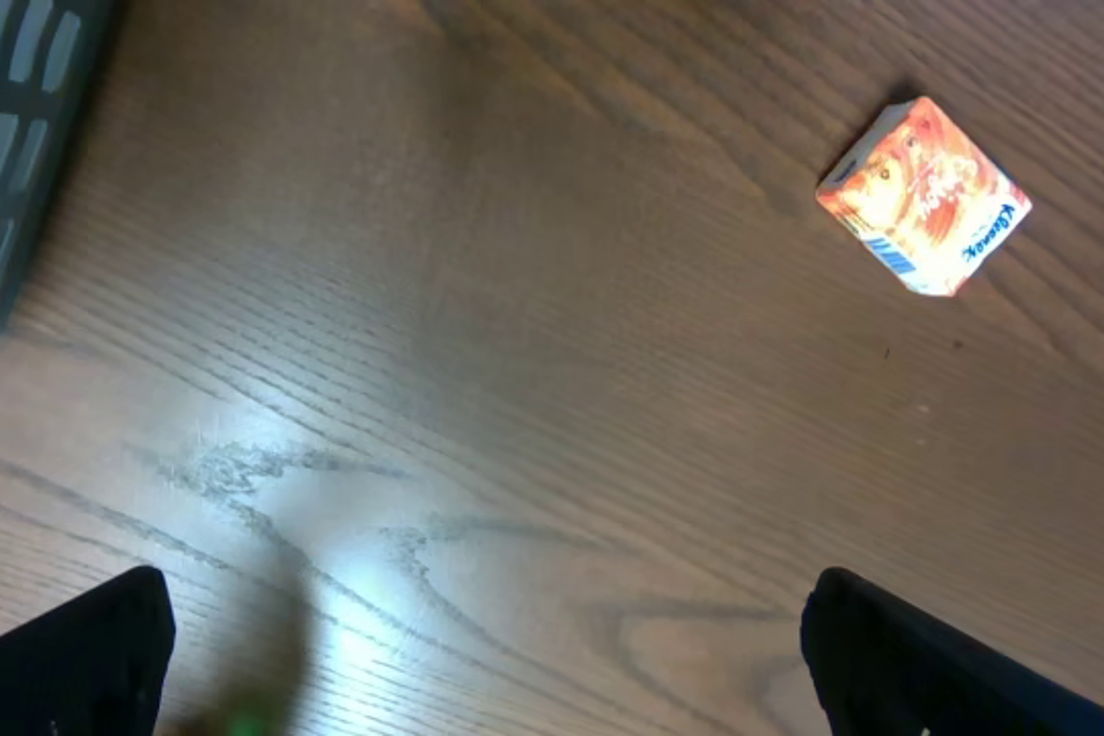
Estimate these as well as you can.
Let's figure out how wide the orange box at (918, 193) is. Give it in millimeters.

73

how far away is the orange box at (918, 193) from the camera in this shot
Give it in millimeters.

278

